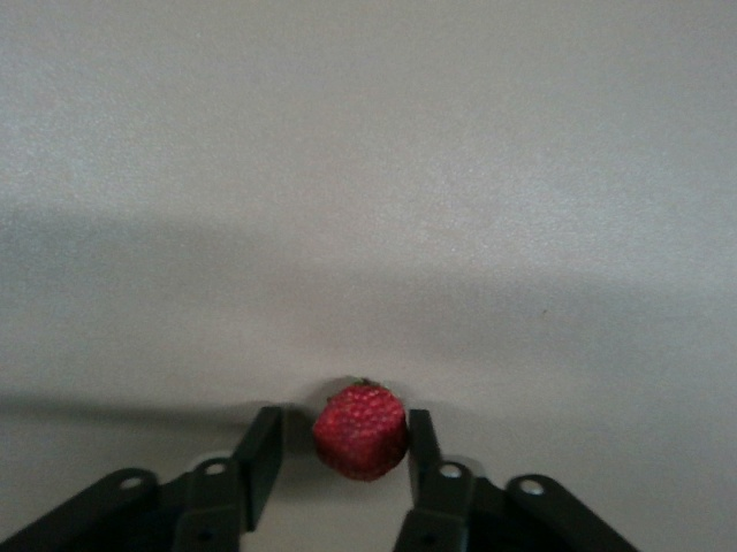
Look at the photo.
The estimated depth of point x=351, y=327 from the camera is 15.7 cm.
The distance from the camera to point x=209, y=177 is 14.6 cm.
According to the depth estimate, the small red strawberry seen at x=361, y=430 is 14.0 cm from the camera.
